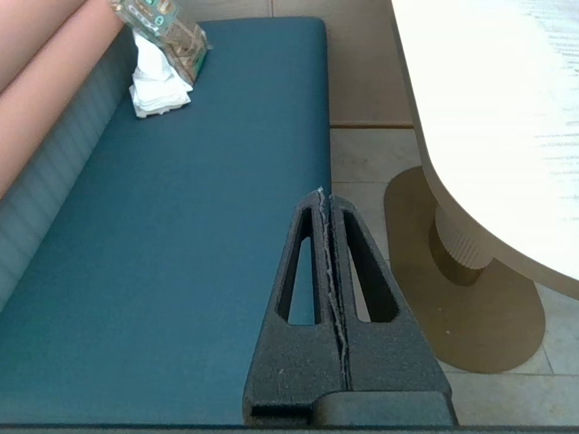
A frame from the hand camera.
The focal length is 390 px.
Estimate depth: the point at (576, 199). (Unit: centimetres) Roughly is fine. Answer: 32
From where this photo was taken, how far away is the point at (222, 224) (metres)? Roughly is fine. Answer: 0.66
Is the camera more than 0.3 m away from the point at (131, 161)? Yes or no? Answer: Yes
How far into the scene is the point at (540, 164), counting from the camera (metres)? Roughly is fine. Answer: 0.35
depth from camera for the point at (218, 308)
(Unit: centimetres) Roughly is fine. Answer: 55
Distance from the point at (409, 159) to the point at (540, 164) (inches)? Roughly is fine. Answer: 43
